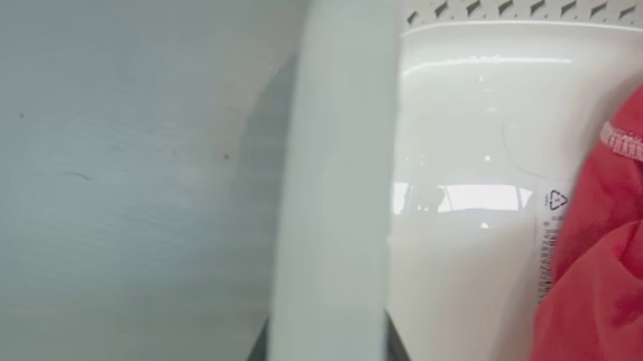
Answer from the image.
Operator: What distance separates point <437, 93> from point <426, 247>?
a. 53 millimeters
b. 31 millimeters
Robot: a.
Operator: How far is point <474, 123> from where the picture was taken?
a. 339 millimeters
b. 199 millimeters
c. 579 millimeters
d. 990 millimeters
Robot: b.
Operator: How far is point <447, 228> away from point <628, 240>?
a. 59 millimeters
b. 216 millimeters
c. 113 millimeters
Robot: a.
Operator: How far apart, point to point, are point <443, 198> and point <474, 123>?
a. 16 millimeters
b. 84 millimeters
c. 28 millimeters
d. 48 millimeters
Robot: c.
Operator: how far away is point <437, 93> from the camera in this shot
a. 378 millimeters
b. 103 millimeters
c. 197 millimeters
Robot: c.
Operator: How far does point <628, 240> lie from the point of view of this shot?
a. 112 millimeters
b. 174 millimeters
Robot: b.
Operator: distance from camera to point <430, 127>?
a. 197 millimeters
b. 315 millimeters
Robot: a.
